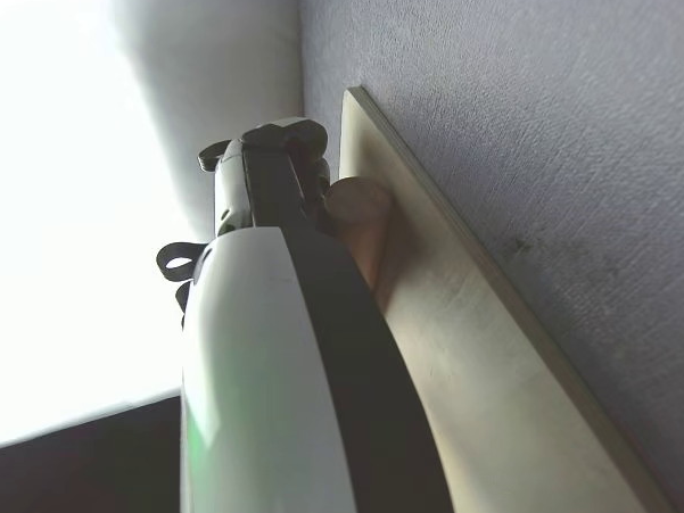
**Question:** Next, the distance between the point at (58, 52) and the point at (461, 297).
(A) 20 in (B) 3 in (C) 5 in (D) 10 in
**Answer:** (D)

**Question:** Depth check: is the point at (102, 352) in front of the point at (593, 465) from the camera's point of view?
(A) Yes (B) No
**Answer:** (B)

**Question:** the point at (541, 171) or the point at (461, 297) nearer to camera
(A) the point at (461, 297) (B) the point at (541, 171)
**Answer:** (B)

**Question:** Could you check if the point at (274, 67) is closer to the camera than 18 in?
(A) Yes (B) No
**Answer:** (A)

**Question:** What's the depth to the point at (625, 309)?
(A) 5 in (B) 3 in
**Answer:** (B)

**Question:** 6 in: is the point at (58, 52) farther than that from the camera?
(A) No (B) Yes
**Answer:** (B)

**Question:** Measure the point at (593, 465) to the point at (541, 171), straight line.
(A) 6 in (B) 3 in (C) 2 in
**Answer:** (B)

